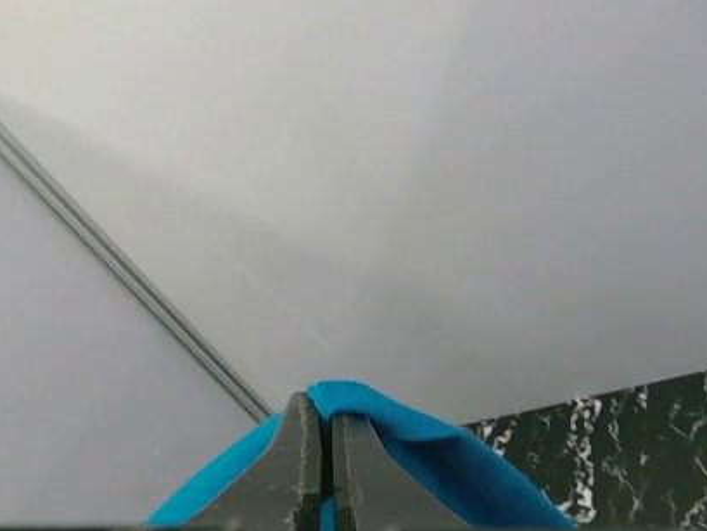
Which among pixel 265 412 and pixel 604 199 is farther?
pixel 265 412

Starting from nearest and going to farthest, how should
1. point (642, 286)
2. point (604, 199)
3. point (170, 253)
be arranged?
point (604, 199) → point (642, 286) → point (170, 253)

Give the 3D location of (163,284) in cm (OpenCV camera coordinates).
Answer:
(-31.5, 3.2, 111.5)

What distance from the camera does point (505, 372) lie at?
992 millimetres

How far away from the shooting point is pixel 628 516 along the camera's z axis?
766 millimetres

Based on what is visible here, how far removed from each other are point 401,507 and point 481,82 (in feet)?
2.314

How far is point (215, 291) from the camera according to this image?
1.083 meters

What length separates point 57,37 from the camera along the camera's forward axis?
0.876 meters

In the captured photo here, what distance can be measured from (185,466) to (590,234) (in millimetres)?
722

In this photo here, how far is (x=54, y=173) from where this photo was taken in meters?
1.034

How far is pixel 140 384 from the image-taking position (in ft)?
3.528

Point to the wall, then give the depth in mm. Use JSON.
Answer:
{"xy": [467, 161], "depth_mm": 802}

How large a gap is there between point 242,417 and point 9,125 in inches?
23.94

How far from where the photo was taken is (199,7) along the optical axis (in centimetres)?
79.1

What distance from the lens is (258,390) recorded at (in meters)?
1.213

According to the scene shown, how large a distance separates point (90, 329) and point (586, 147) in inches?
29.87

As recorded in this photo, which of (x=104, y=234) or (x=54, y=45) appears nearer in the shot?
(x=54, y=45)

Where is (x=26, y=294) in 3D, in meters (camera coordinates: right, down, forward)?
(-0.482, 0.043, 0.983)
